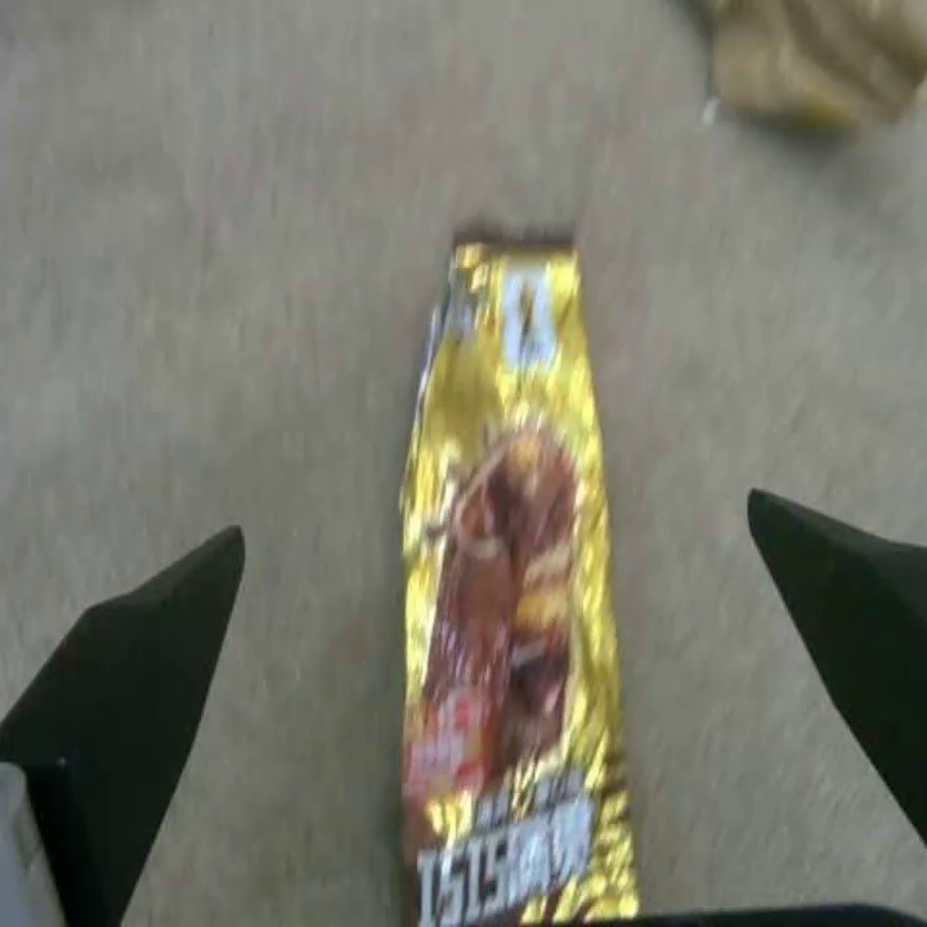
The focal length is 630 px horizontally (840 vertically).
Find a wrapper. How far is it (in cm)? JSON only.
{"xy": [514, 793], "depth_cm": 18.0}
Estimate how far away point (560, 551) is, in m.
0.201
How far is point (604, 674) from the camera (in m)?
0.198
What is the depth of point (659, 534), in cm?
22.7
